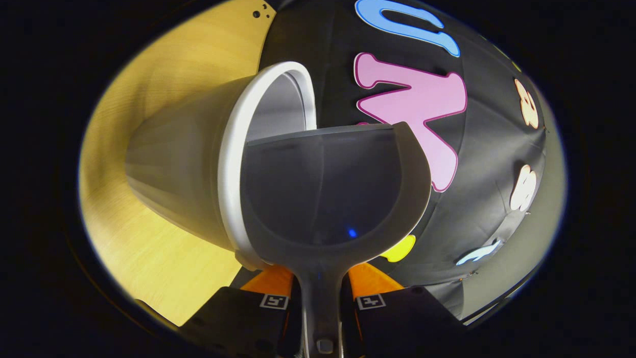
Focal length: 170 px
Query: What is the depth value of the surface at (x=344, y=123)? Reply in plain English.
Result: The distance from the camera to the surface at (x=344, y=123) is 45 cm.
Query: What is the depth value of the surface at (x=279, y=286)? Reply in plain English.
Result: The distance from the camera to the surface at (x=279, y=286) is 8 cm.
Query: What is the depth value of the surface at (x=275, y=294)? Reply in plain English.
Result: The distance from the camera to the surface at (x=275, y=294) is 7 cm.
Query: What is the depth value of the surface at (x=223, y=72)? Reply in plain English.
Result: The distance from the camera to the surface at (x=223, y=72) is 27 cm.
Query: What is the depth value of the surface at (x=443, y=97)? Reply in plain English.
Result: The distance from the camera to the surface at (x=443, y=97) is 31 cm.
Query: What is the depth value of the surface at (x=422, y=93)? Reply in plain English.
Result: The distance from the camera to the surface at (x=422, y=93) is 33 cm.
